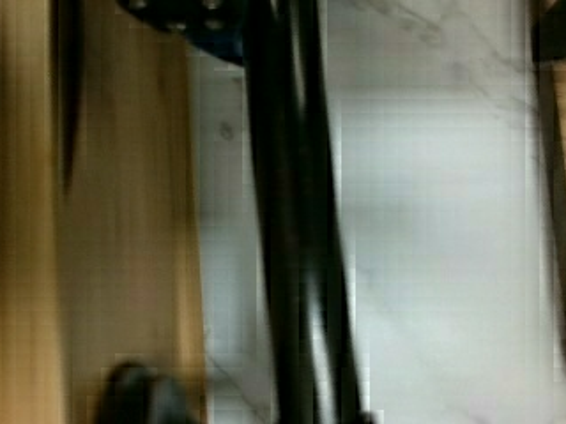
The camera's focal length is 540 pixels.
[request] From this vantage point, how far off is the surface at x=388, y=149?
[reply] 22.8 centimetres
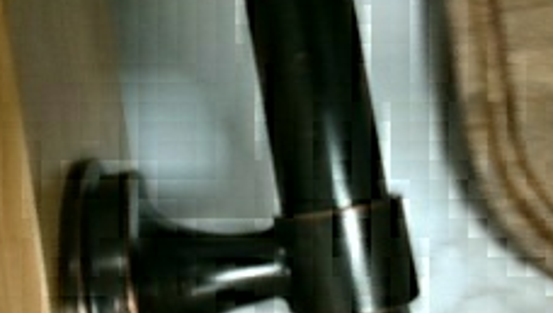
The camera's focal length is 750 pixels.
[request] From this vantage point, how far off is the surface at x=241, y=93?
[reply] 23.0 centimetres
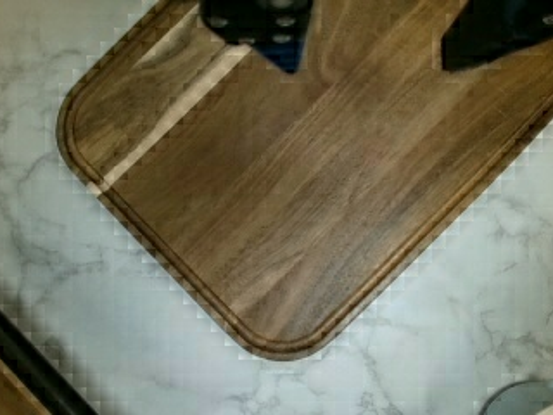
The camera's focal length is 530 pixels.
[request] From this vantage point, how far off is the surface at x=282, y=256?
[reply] 44.4 centimetres
